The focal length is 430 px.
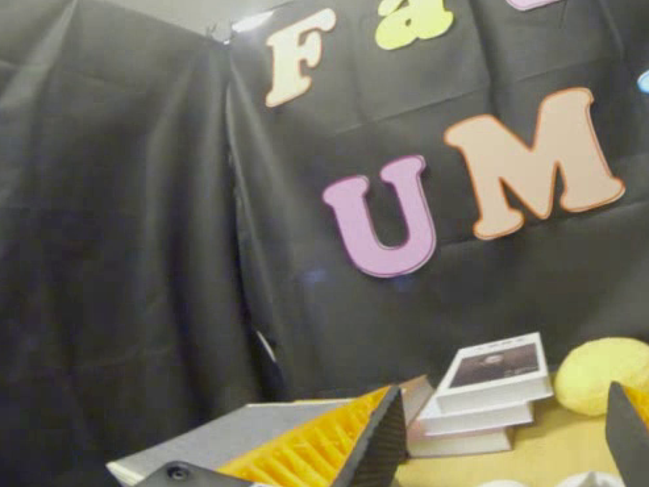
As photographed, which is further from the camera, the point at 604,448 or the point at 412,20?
the point at 412,20

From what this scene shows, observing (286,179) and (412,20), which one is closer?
(412,20)

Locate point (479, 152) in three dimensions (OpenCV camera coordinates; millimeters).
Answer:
(360, -252, 956)

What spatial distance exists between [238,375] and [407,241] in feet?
2.17

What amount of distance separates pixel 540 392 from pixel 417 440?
19.8 cm

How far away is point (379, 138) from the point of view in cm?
111.0

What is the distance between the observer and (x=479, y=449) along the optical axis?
51.7 cm

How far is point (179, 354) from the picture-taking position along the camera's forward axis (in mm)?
1124

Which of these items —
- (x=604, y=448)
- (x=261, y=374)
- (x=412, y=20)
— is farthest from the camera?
(x=261, y=374)

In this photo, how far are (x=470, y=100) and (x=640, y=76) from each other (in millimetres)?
425

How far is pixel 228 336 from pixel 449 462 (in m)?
0.83

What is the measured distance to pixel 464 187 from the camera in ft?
3.23

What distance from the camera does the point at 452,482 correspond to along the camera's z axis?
46.8 centimetres

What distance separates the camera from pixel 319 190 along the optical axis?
1.22 metres

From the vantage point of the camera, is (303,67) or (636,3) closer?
(636,3)

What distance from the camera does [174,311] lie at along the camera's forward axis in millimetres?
1151

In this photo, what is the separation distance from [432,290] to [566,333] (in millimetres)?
350

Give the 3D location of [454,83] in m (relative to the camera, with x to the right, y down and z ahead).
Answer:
(0.301, -0.465, 0.988)

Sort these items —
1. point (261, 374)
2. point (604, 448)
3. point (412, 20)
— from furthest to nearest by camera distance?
1. point (261, 374)
2. point (412, 20)
3. point (604, 448)

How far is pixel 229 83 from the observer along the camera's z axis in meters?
1.42

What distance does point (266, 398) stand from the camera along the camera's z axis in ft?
4.02

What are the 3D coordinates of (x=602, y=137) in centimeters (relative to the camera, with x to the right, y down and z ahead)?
(60.3, -28.1, 79.0)

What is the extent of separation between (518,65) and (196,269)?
3.501ft
